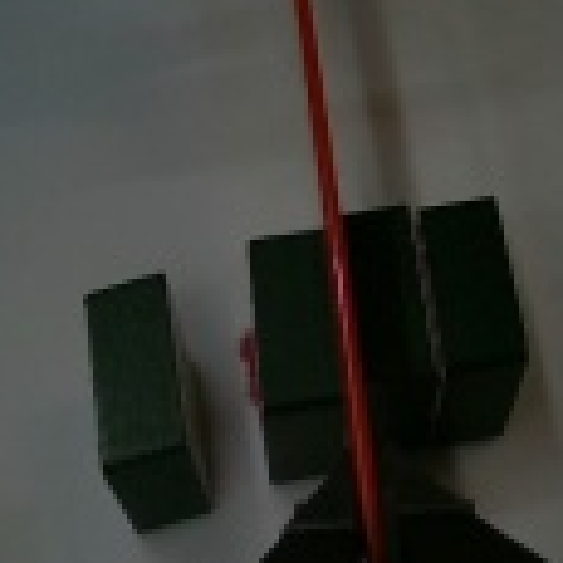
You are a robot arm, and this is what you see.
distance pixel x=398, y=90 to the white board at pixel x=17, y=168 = 11.5 centimeters
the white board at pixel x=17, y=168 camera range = 23.5 centimeters
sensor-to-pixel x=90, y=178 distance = 23.1 centimeters
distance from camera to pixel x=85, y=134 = 23.7 centimeters
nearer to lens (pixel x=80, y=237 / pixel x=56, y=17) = pixel x=80, y=237
